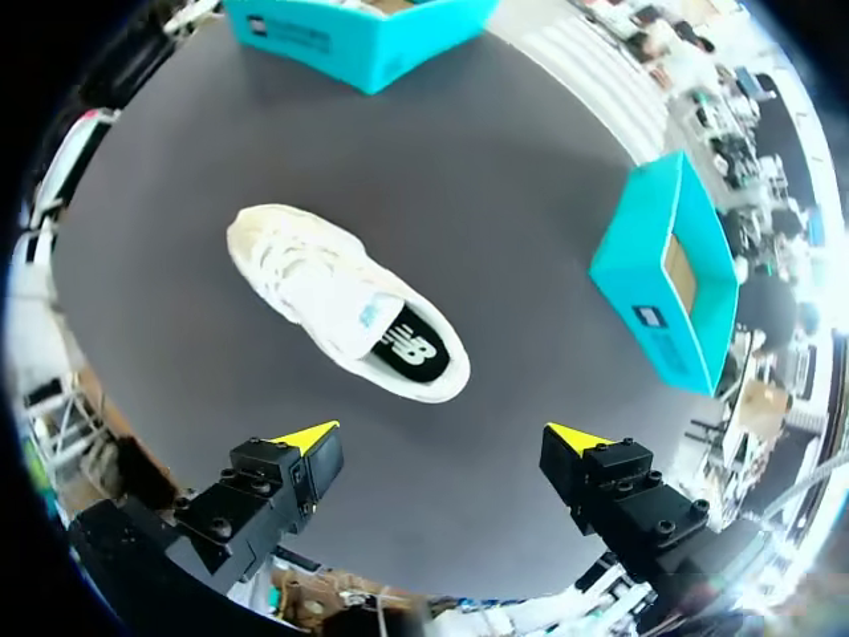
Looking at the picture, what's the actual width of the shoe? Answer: 8.1 centimetres
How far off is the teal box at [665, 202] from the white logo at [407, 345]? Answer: 41.3 centimetres
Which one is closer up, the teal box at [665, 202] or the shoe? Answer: the shoe
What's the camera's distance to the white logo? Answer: 28.3 centimetres
